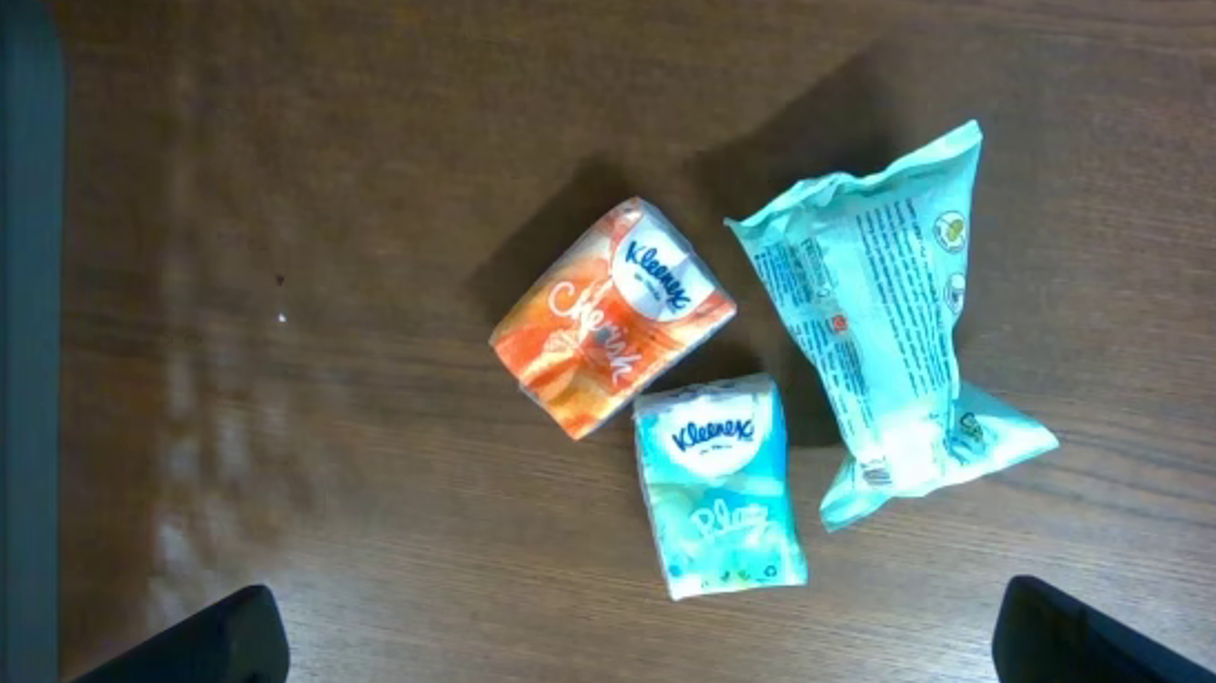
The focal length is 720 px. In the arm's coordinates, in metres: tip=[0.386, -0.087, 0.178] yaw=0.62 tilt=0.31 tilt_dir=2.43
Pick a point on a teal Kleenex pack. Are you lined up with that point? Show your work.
Teal Kleenex pack: pixel (711, 429)
Going straight down, the gripper lands at: (678, 391)
Offset right in the image ≈ 0.011 m
Offset up in the image ≈ -0.012 m
Image right, in the arm's axes = (cos(yaw), sin(yaw)) = (cos(0.62), sin(0.62)) = (0.814, 0.581)
Image up, in the arm's axes = (-sin(yaw), cos(yaw)) = (-0.581, 0.814)
Move = offset right × image right + offset up × image up = 0.011 × (0.814, 0.581) + (-0.012) × (-0.581, 0.814) = (0.016, -0.003) m
Goal = tip + move = (0.386, -0.087) + (0.016, -0.003) = (0.402, -0.090) m
Distance to move = √(0.016² + (-0.003)²) = 0.016 m
Lined up (within 0.02 m)? 0.016 < 0.02, so yes
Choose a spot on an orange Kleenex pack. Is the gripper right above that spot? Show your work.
Orange Kleenex pack: pixel (626, 302)
Going straight down, the gripper lands at: (678, 391)
Offset right in the image ≈ -0.019 m
Offset up in the image ≈ 0.031 m
Image right, in the arm's axes = (cos(yaw), sin(yaw)) = (cos(0.62), sin(0.62)) = (0.814, 0.581)
Image up, in the arm's axes = (-sin(yaw), cos(yaw)) = (-0.581, 0.814)
Move = offset right × image right + offset up × image up = -0.019 × (0.814, 0.581) + 0.031 × (-0.581, 0.814) = (-0.033, 0.014) m
Goal = tip + move = (0.386, -0.087) + (-0.033, 0.014) = (0.353, -0.073) m
Distance to move = √((-0.033)² + 0.014²) = 0.036 m
Lined up (within 0.02 m)? 0.036 ≥ 0.02, so no
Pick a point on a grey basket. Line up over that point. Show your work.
Grey basket: pixel (1, 80)
Going straight down, the gripper lands at: (678, 391)
Offset right in the image ≈ -0.244 m
Offset up in the image ≈ 0.106 m
Image right, in the arm's axes = (cos(yaw), sin(yaw)) = (cos(0.62), sin(0.62)) = (0.814, 0.581)
Image up, in the arm's axes = (-sin(yaw), cos(yaw)) = (-0.581, 0.814)
Move = offset right × image right + offset up × image up = -0.244 × (0.814, 0.581) + 0.106 × (-0.581, 0.814) = (-0.260, -0.055) m
Goal = tip + move = (0.386, -0.087) + (-0.260, -0.055) = (0.126, -0.142) m
Distance to move = √((-0.260)² + (-0.055)²) = 0.266 m
Lined up before moving (within 0.02 m)? 0.266 ≥ 0.02, so no
